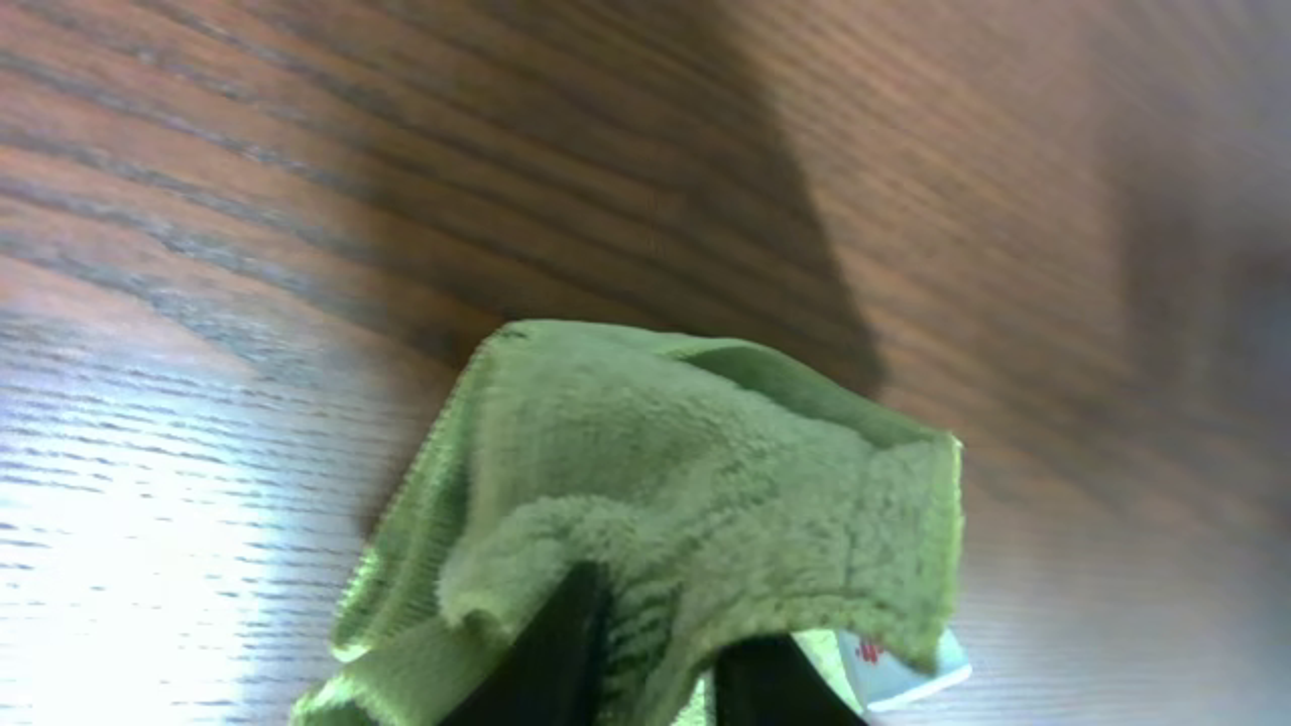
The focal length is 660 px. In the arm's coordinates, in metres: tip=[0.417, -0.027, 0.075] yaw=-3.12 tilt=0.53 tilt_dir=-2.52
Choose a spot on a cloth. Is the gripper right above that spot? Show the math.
Cloth: at (553, 472)
Where the gripper would land: (503, 441)
Gap right in the image ~ -0.002 m
Gap up in the image ~ 0.007 m, ignoring height (the point only appears below the landing spot because of the viewpoint)
Image right, in the arm's axes = (cos(yaw), sin(yaw)) = (cos(-3.12), sin(-3.12)) = (-1.000, -0.022)
Image up, in the arm's axes = (-sin(yaw), cos(yaw)) = (0.022, -1.000)
Move = gap right * image right + gap up * image up = -0.002 * (-1.000, -0.022) + 0.007 * (0.022, -1.000) = (0.002, -0.007) m
New position = tip + move = (0.417, -0.027) + (0.002, -0.007) = (0.419, -0.034) m
Length of the move = sqrt(0.002**2 + (-0.007)**2) = 0.007 m
Lined up (within 0.02 m)? 0.007 < 0.02, so yes
